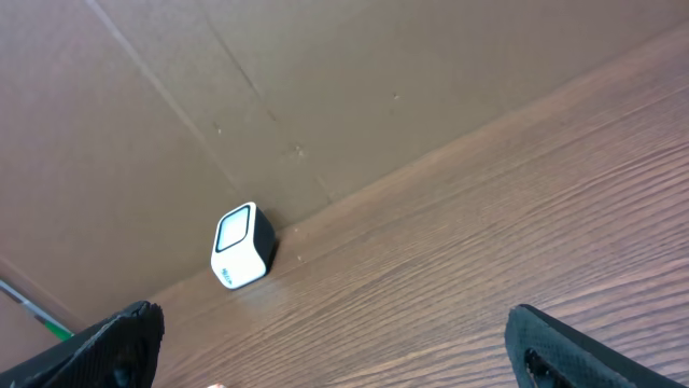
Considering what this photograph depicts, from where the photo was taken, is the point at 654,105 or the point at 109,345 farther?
the point at 654,105

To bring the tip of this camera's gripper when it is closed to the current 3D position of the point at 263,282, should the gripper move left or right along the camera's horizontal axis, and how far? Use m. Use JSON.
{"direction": "left", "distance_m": 0.124}

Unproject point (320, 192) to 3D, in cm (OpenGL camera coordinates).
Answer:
(-4.0, 0.0, -66.2)

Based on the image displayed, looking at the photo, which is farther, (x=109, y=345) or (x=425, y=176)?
(x=425, y=176)

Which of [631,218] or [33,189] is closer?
[631,218]

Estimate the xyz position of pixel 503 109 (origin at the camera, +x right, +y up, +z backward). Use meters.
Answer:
(0.264, 0.135, -0.566)

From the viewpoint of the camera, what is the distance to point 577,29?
0.51 meters

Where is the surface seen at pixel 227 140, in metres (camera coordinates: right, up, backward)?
(-0.205, 0.093, -0.629)

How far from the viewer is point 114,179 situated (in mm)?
688

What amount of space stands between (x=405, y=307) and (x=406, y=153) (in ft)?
1.07

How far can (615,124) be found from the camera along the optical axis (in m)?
0.40

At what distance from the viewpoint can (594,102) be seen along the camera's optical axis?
18.06 inches

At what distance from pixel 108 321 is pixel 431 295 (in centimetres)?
31.1

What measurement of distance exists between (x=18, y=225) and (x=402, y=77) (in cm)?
88.1

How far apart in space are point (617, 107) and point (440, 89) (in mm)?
232

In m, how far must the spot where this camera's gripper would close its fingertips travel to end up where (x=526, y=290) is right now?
0.25

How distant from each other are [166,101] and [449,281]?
0.55 m

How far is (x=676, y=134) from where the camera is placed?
33.9 centimetres

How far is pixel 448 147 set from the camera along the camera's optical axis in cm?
59.0

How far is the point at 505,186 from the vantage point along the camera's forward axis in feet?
1.37

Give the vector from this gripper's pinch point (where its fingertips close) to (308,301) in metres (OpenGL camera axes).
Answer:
(-0.042, -0.105, -0.354)

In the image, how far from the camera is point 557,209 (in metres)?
0.34

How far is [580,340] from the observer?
0.07 meters

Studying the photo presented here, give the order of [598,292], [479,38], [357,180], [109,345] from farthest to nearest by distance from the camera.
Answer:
[357,180]
[479,38]
[598,292]
[109,345]

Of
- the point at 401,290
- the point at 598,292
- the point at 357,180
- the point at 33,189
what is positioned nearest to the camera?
the point at 598,292

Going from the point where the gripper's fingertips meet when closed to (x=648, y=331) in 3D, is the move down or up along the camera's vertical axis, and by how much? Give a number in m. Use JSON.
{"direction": "down", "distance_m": 0.053}

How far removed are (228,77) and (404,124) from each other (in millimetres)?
302
